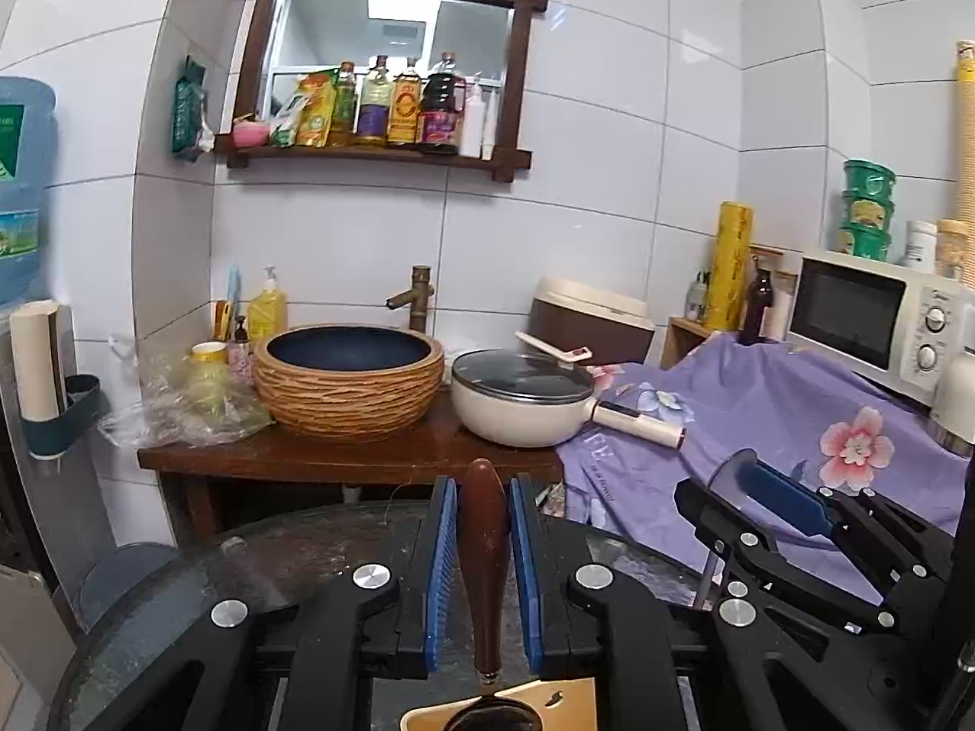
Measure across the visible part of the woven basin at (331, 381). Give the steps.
Physical size ~ 34.2 cm
Edge pixels: (256, 383), (440, 383)
Size in the image = 440 - 256 = 184 px
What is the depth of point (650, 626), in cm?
6.1
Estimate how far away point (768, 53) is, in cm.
99.0
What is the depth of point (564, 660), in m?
0.061
